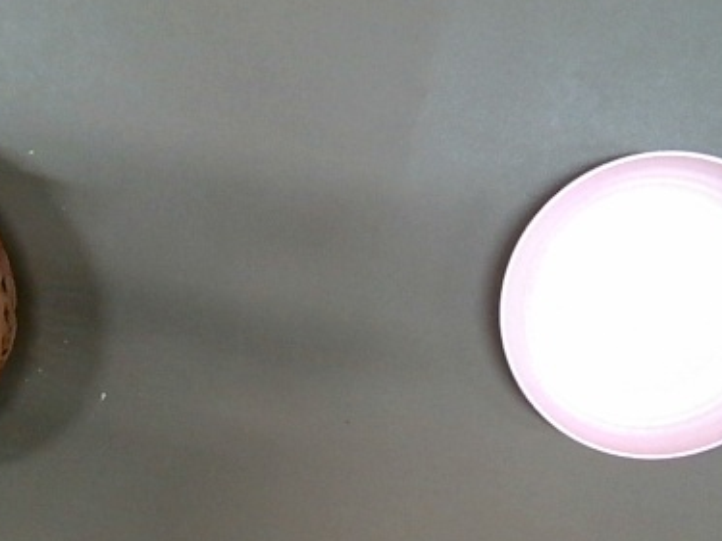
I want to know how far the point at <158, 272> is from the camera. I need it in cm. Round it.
The point at <158, 272> sits about 53 cm away.
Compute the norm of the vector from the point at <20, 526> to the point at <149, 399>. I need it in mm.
I get 158 mm.
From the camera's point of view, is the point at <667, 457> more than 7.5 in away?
yes
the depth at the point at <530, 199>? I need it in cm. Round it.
Depth: 49 cm.
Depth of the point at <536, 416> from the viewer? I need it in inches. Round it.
Around 20 in.
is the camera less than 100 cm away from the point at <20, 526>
yes
